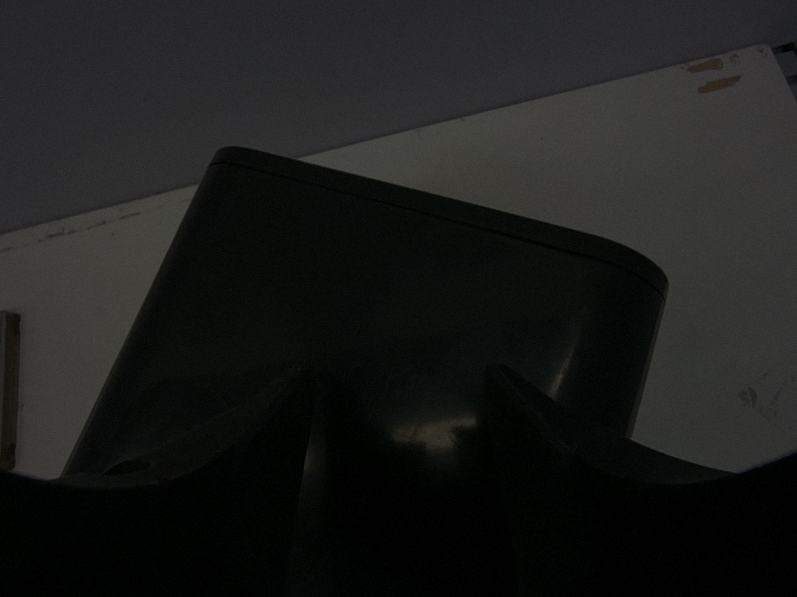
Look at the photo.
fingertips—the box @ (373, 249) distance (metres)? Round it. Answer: 0.05 m
